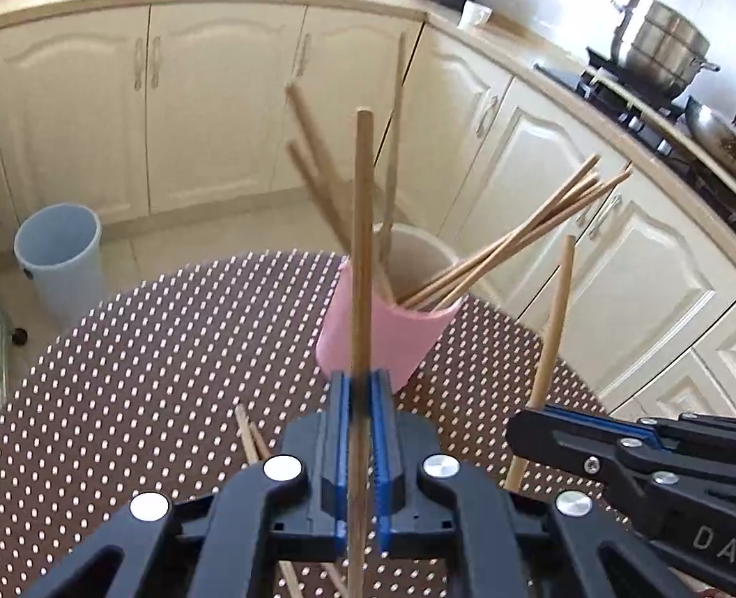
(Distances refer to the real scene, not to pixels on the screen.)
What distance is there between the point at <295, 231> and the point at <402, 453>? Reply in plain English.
roughly 1.404 m

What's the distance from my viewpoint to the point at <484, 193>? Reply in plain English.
Maybe 1.224 m.

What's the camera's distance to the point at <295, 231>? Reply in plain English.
Roughly 1.443 m from the viewpoint.

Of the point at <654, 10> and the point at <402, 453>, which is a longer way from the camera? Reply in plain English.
My answer is the point at <654, 10>.

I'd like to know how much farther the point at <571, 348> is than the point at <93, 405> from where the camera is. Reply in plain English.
Around 0.855 m deeper.

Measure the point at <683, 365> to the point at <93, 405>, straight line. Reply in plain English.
Roughly 1.127 m.

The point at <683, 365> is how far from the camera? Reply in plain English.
Estimated at 0.830 m.

